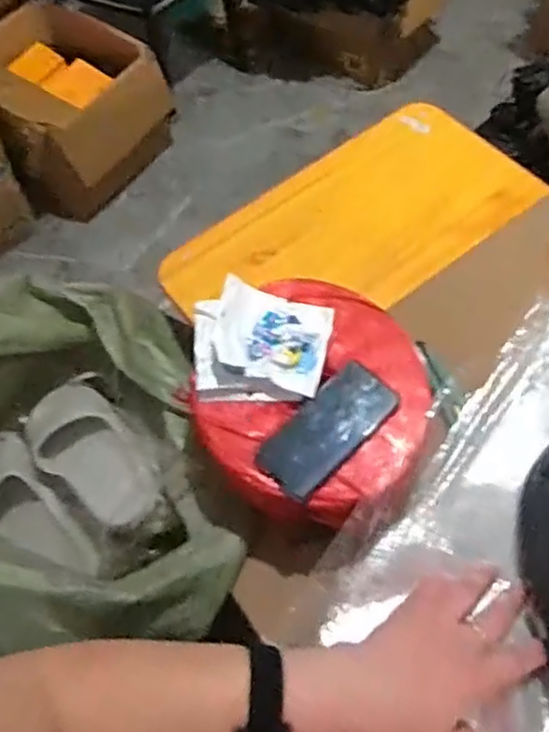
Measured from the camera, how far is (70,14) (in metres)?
2.044

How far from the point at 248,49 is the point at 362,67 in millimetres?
398

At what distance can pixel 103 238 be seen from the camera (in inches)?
79.82

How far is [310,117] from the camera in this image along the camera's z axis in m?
2.329

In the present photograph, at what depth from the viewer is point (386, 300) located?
1.020m

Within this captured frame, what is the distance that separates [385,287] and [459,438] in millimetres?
464

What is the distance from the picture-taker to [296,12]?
2.072 meters

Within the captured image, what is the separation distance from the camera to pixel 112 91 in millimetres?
1774

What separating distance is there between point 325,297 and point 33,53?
1718 millimetres

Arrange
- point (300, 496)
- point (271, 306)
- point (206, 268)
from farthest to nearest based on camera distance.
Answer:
point (206, 268), point (271, 306), point (300, 496)

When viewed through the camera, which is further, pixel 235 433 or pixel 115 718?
pixel 235 433

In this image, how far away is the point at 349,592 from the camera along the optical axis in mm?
595

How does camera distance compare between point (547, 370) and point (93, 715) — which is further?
point (547, 370)

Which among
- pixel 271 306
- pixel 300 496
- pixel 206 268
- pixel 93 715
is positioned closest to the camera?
pixel 93 715

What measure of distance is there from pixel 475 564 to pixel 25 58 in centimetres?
212.6

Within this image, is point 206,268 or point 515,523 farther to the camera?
point 206,268

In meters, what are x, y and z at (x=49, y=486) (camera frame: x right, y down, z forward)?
(-0.302, 0.155, 0.967)

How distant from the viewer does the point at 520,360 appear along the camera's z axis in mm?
631

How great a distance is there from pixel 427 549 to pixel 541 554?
0.085 m

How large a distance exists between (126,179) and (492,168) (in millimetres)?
1264

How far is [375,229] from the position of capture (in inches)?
44.93

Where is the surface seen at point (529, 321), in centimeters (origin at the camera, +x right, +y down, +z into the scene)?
(23.6, -4.4, 64.2)

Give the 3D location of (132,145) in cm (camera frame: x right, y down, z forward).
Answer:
(-42.0, -65.2, 195.6)
